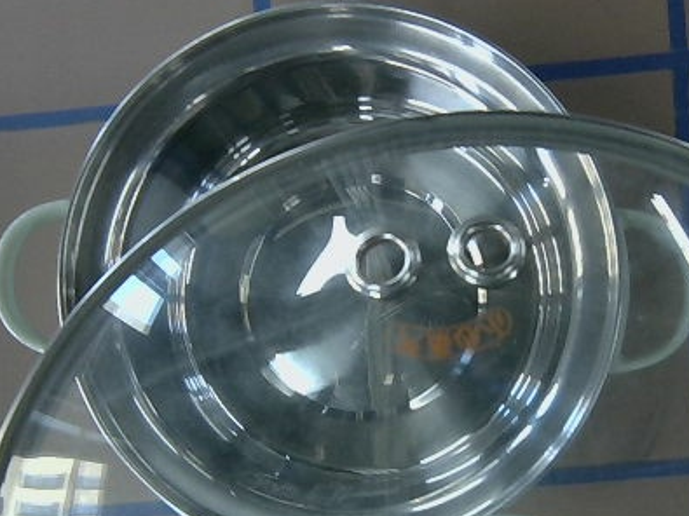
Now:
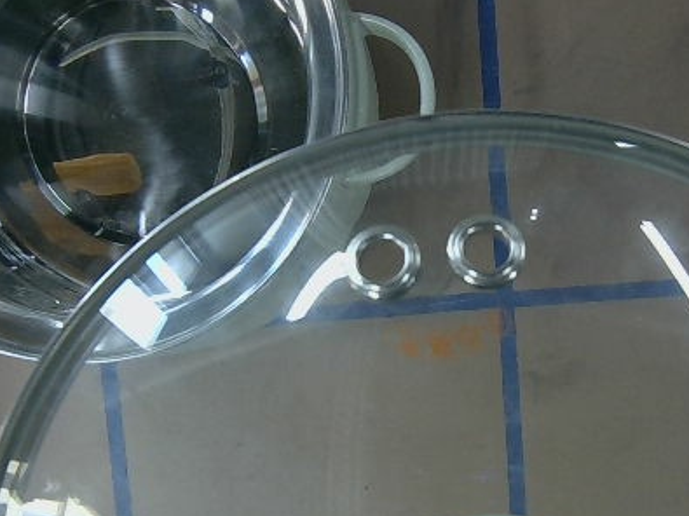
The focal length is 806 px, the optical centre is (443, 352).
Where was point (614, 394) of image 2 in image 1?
out of view
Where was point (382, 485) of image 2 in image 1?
out of view
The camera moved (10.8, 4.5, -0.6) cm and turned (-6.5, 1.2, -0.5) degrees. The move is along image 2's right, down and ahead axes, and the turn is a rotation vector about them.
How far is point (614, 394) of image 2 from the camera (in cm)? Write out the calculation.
Same point in image 1: out of view, so can't triangulate
Depth ≈ 47.1 cm
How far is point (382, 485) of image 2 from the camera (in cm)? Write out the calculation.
Same point in image 1: out of view, so can't triangulate
Depth ≈ 42.3 cm
